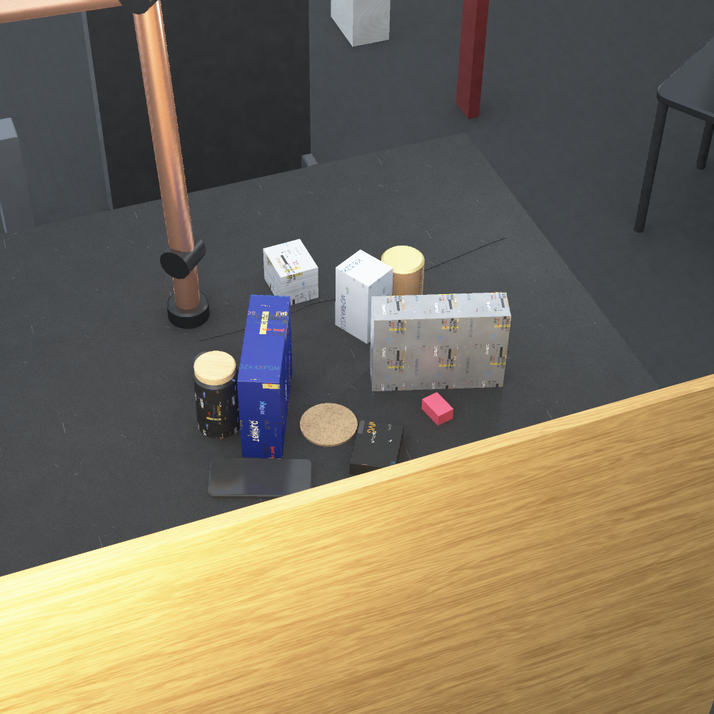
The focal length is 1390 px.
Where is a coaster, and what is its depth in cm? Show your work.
Location: (328, 425)
Edges: (300, 425), (356, 425)
Size in pixels = 356 − 300 = 56 px
Actual size ≈ 9.0 cm
Distance from the camera = focal length × actual size / size in pixels = 1390 × 9.0 / 56 = 223.4 cm
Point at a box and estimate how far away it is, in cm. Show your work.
Location: (438, 341)
Edges: (370, 343), (507, 339)
Size in pixels = √((507 − 370)² + (343 − 339)²) = 137 px
Actual size ≈ 22.0 cm
Distance from the camera = focal length × actual size / size in pixels = 1390 × 22.0 / 137 = 223.2 cm
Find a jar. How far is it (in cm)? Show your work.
Location: (216, 394)
Edges: (214, 351), (217, 438)
Size in pixels = √((217 − 214)² + (438 − 351)²) = 87 px
Actual size ≈ 14.3 cm
Distance from the camera = focal length × actual size / size in pixels = 1390 × 14.3 / 87 = 228.5 cm
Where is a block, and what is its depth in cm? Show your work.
Location: (437, 408)
Edges: (426, 398), (448, 420)
Size in pixels = √((448 − 426)² + (420 − 398)²) = 31 px
Actual size ≈ 5.1 cm
Distance from the camera = focal length × actual size / size in pixels = 1390 × 5.1 / 31 = 228.7 cm
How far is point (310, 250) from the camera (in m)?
2.553
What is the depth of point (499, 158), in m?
4.193
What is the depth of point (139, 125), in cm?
377.2
